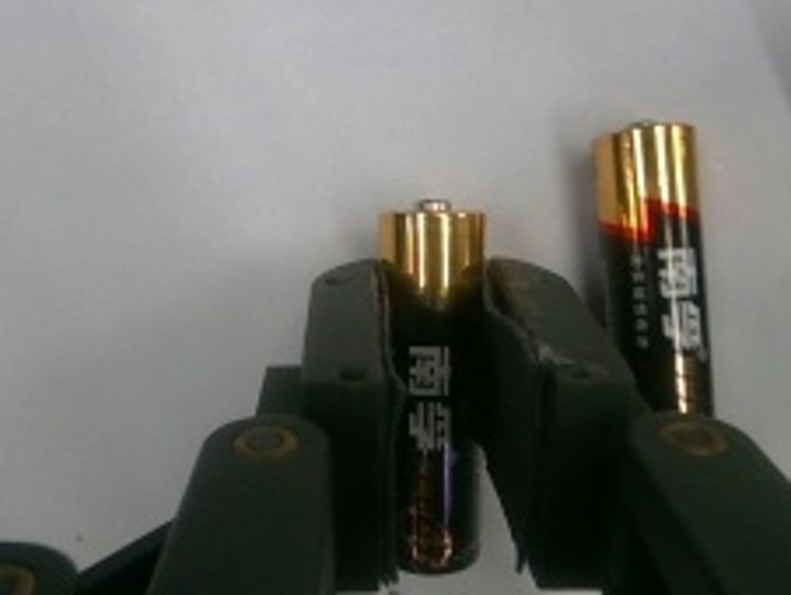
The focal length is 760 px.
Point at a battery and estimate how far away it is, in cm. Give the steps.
Pixel: (642, 155)
Opposite edges: (605, 274), (700, 267)
Size in pixels = √((700 - 605)² + (274 - 267)²) = 95 px
True size ≈ 1.2 cm
Distance from the camera = focal length × true size / size in pixels = 760 × 1.2 / 95 = 9.6 cm
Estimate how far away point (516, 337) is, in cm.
8.4
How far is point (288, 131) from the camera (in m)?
0.111
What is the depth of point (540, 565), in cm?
8.3
